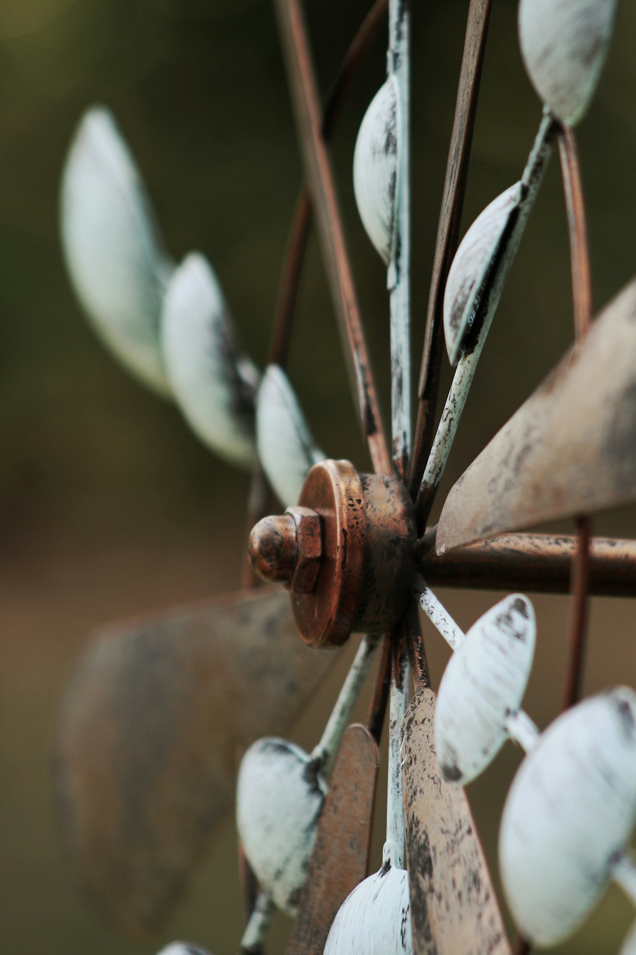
The copper hub @ (341, 552): how wide, in mm? Number only.
Answer:
41
distance from the white leaf-shaped blade @ (116, 247) to the metal bolt @ (288, 549), in mm? Number only.
Answer:
164
What's the minimum gripper opening that fits around the metal bolt, in mm? Number only.
Answer:
19
